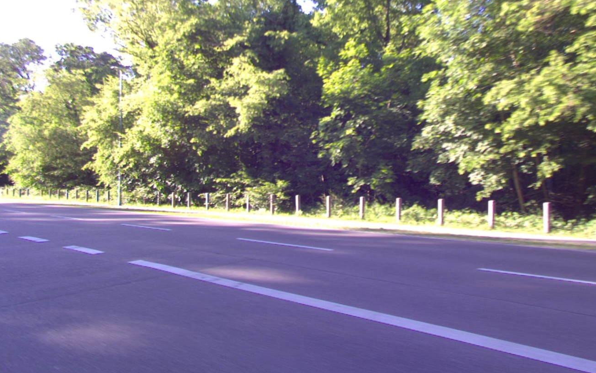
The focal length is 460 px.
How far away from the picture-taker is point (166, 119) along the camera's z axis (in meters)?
23.0

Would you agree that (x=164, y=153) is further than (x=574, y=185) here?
Yes

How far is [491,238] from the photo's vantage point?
10250 mm

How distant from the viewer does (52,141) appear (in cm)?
3683

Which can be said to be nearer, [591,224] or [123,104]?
[591,224]

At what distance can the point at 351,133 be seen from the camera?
18.2 m

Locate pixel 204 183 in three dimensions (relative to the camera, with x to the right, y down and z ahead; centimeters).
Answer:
(-530, -14, 2638)

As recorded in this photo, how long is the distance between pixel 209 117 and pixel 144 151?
216 inches

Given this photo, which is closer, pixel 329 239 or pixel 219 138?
pixel 329 239

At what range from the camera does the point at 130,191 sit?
29.1 meters

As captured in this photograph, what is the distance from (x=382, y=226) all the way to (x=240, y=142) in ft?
47.2

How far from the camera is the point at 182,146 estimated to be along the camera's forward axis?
26.8m

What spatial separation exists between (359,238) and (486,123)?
6357mm

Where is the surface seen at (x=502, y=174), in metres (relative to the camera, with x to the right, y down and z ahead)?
(6.61, -0.38, 14.43)

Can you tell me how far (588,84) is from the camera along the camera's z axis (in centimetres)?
1209

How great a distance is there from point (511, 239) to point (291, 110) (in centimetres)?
1703

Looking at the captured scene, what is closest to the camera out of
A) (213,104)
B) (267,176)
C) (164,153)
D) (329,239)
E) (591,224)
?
(329,239)

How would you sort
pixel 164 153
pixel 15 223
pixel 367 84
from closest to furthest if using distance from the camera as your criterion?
1. pixel 15 223
2. pixel 367 84
3. pixel 164 153

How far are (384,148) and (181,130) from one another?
1028cm

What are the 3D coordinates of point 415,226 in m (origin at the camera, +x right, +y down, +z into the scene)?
(3.67, 1.19, 14.11)

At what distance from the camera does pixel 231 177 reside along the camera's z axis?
23.2 m

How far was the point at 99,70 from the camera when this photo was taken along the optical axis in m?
50.0

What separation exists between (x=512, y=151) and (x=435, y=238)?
21.0 feet
